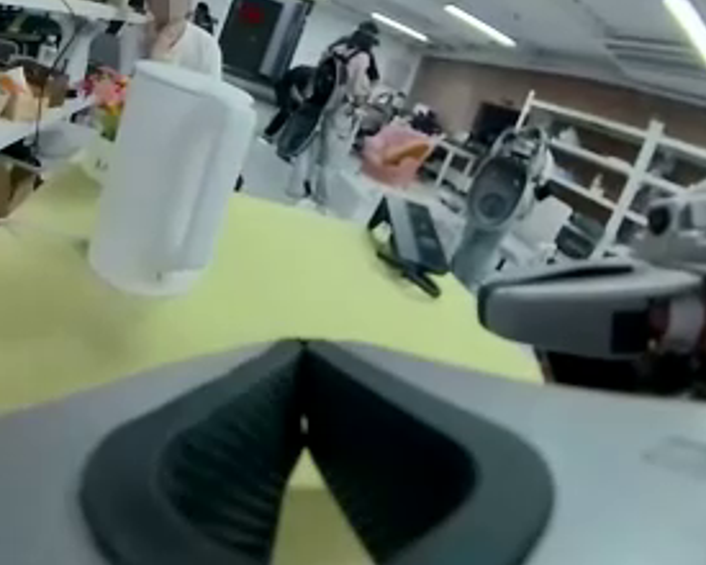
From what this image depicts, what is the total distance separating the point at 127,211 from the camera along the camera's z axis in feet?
1.162

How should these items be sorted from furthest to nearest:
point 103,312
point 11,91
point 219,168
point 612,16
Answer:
point 612,16, point 11,91, point 103,312, point 219,168

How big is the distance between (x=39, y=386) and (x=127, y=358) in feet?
0.273

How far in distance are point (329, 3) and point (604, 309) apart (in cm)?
554.9

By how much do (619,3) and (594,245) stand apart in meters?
2.516

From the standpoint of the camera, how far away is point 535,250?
301.6cm

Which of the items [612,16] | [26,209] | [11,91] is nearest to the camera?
[26,209]

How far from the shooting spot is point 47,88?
87.2 centimetres

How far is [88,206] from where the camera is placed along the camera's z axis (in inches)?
18.87

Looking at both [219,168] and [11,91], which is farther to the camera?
[11,91]

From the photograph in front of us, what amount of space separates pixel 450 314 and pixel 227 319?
0.411 meters

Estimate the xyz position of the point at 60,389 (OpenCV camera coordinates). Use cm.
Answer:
(-22.8, 10.2, 27.3)

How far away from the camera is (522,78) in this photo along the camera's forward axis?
17.001 feet

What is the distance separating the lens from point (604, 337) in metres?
0.174

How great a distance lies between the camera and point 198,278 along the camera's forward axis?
0.481m

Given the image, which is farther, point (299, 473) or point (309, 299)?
point (309, 299)

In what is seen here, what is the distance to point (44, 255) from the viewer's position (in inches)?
14.44

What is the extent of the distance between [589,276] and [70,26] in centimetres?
200.3

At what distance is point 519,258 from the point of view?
117.03 inches

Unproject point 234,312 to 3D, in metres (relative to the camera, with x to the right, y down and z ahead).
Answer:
(-0.139, 0.039, 0.464)

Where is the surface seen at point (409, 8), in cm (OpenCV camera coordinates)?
(90.9, -362.1, 441.6)

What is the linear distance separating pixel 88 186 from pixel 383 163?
3689 millimetres

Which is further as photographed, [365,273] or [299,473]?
[365,273]
